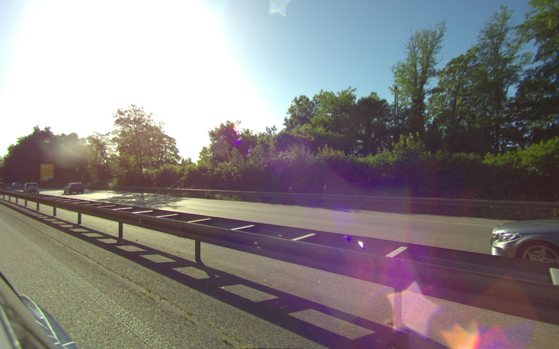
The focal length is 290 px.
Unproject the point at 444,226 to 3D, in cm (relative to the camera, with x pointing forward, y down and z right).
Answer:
(1044, 186, 609)

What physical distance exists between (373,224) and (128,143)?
4339 centimetres

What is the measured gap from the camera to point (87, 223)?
37.9 ft

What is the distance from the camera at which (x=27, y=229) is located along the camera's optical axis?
877 centimetres

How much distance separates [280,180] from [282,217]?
34.9ft

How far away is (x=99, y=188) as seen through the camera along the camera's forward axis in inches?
2120

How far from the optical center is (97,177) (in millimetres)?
55237

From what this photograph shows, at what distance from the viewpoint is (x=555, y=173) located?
13344 mm

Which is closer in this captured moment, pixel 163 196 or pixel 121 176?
pixel 163 196

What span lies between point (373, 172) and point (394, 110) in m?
28.3

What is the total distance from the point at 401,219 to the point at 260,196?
1213 cm

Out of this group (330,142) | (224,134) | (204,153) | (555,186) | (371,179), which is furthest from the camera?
(204,153)

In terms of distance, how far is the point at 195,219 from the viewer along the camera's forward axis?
13147 mm

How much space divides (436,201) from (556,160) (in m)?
5.37

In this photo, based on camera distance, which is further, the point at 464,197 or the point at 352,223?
the point at 464,197

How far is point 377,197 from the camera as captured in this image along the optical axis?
16416 mm

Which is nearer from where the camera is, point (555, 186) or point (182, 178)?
point (555, 186)

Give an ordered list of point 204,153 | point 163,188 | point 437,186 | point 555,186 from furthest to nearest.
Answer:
point 204,153
point 163,188
point 437,186
point 555,186

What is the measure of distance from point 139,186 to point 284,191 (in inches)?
1189

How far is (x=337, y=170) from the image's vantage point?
20.7 meters

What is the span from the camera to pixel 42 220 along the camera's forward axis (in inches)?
460

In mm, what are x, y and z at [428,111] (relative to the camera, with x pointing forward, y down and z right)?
(39969, -8325, 21101)

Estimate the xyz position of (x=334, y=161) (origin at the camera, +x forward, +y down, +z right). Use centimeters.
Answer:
(2126, -87, 438)
